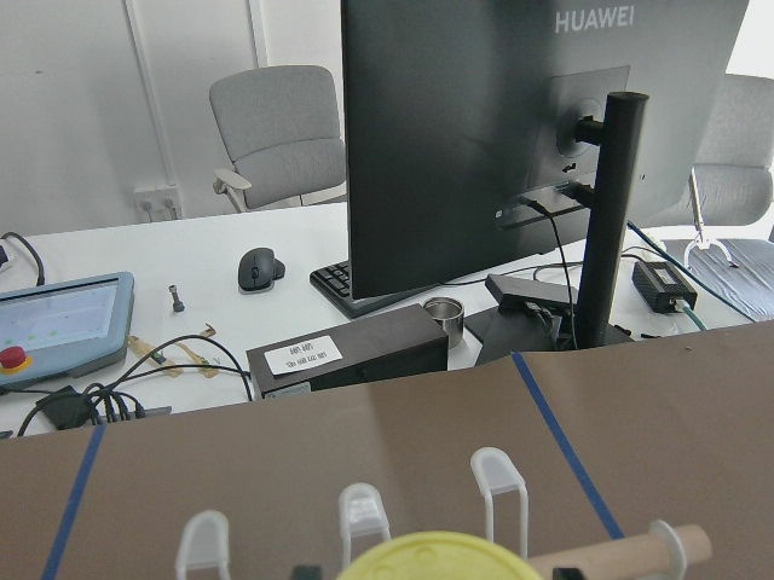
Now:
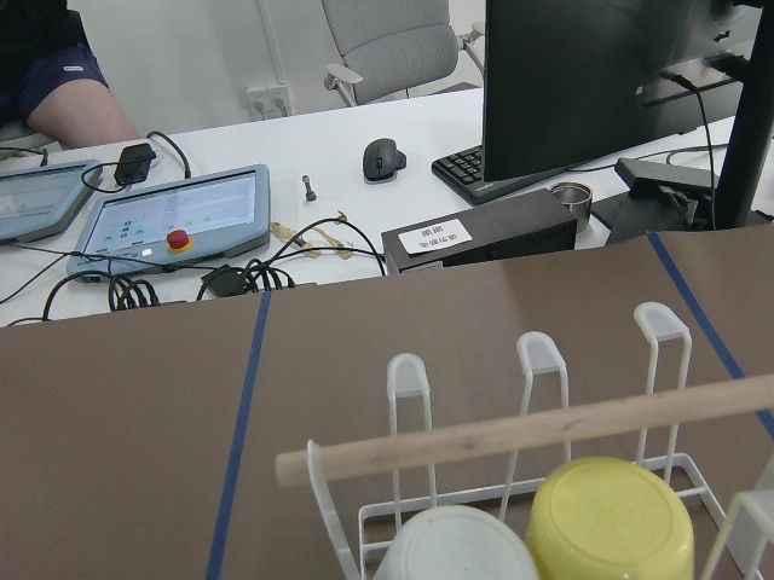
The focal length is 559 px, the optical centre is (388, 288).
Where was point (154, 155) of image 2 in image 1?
[5, 258]
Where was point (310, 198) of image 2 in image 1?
[177, 309]
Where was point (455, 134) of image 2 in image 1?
[336, 245]
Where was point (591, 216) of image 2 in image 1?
[465, 330]
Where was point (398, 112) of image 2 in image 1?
[279, 221]
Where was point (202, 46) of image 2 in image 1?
[87, 145]
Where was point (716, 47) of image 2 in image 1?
[565, 177]
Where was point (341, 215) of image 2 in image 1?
[208, 329]
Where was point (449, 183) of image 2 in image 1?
[326, 294]
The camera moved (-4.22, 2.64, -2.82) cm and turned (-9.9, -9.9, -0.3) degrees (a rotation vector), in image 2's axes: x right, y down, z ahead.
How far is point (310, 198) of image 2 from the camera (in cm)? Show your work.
In image 1: (177, 309)
Lens distortion: small
With the camera's turn undone = (177, 309) rotated by (9.9, 9.9, 0.3) degrees = (281, 212)
Shift in x = 281 - 310 = -29 px
Pixels from centre = 281 - 388 = -107 px
Depth = (focal length · move right - pixels from centre · move ahead) / shift = (559 · (-4.22) - (-107) · (-2.82)) / (-29) = (-2358.98 - 301.74) / (-29) = -2660.72 / (-29) = 91.7 cm
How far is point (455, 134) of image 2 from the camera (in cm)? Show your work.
In image 1: (336, 245)
Lens distortion: small
With the camera's turn undone = (336, 245) rotated by (9.9, 9.9, 0.3) degrees = (433, 145)
Shift in x = 433 - 455 = -22 px
Pixels from centre = 433 - 388 = 45 px
Depth = (focal length · move right - pixels from centre · move ahead) / shift = (559 · (-4.22) - 45 · (-2.82)) / (-22) = (-2358.98 - (-126.9)) / (-22) = -2232.08 / (-22) = 101.5 cm
